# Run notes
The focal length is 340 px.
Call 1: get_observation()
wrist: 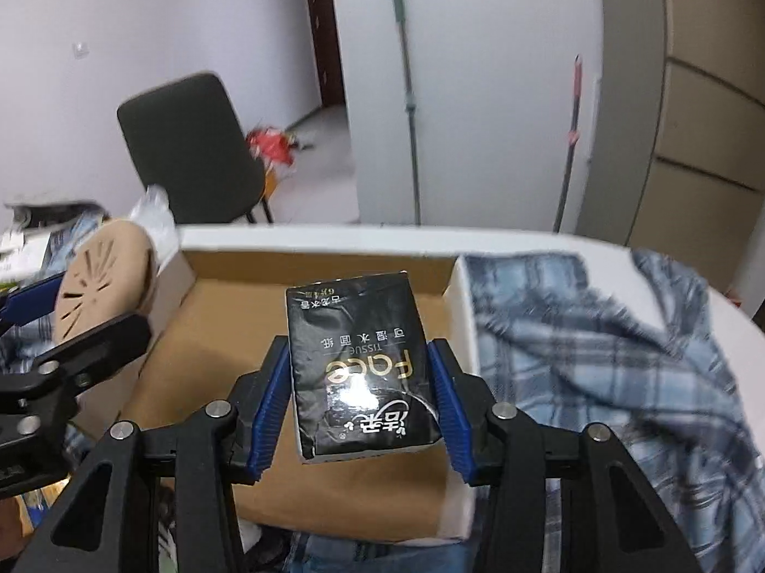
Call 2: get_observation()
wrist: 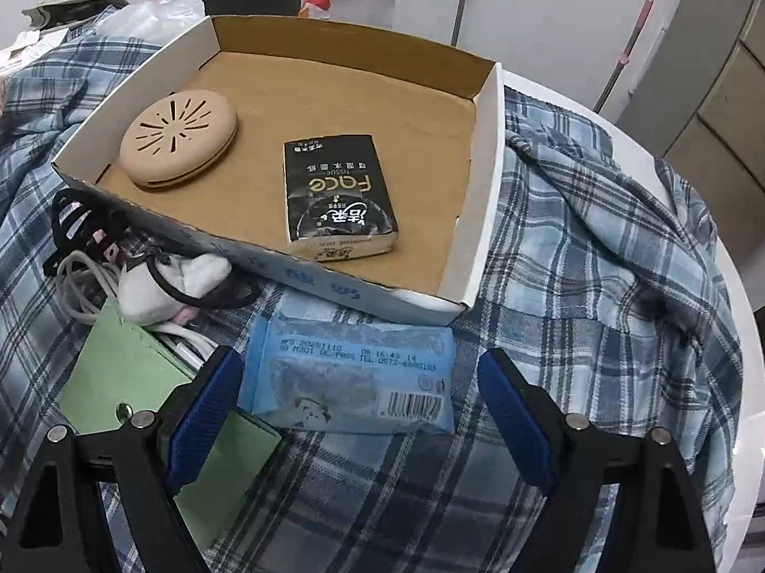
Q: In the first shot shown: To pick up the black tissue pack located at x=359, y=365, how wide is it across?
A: Around 4 centimetres.
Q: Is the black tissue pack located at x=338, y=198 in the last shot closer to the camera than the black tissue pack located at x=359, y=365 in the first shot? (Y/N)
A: N.
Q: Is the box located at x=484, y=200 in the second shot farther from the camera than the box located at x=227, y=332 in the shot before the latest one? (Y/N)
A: N.
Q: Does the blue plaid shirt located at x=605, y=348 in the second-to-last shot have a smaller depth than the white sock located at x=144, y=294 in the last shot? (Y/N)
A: N.
